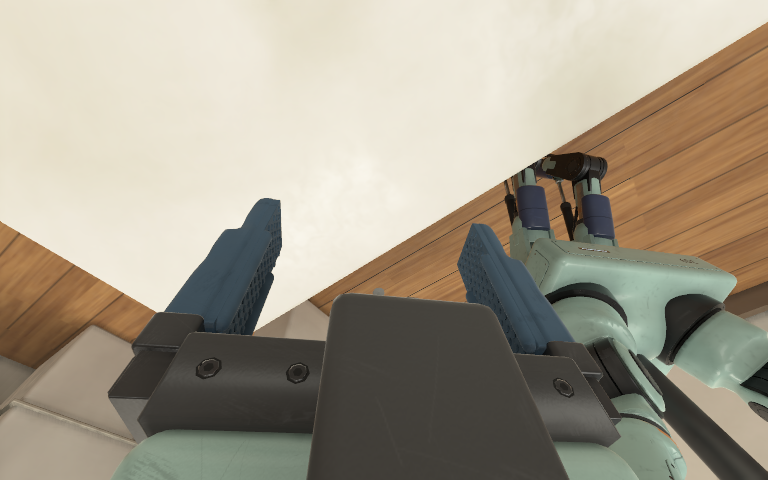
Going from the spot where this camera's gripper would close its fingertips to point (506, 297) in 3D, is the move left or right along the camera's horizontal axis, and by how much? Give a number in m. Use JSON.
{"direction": "right", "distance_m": 0.049}

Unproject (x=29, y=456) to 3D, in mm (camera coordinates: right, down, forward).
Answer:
(-1523, 930, 1309)

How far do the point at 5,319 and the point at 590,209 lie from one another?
112.03 inches

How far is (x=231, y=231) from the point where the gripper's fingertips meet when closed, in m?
0.068

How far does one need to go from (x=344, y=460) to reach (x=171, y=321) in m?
0.068

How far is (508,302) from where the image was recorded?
0.110 m

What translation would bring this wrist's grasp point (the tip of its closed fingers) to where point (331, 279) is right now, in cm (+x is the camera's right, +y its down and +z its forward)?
(-9.0, 7.4, 38.8)

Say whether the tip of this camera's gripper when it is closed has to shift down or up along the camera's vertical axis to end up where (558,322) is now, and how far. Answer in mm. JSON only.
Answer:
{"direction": "down", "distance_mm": 31}

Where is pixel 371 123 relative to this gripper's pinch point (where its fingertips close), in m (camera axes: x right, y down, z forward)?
(-0.012, -0.149, 0.240)

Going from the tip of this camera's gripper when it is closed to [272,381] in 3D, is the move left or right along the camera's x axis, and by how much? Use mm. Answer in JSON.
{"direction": "left", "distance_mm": 18}

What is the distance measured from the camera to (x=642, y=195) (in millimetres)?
1411

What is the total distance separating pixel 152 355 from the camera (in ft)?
0.239

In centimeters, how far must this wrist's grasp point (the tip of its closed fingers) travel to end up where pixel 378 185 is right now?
29.9

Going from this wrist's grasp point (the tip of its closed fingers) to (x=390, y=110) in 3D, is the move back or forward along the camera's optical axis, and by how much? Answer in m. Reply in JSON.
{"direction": "forward", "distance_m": 0.232}

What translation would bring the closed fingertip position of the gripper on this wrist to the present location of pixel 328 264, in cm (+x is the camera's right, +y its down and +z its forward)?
(-9.2, 4.5, 36.8)

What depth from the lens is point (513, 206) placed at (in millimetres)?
890

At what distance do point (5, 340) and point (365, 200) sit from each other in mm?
2649

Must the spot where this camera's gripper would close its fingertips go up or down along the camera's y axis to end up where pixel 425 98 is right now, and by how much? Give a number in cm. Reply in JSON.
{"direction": "up", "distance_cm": 17.5}

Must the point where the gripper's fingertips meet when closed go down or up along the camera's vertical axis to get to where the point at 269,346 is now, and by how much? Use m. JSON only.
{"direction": "down", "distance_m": 0.027}

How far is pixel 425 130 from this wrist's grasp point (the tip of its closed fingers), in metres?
0.292
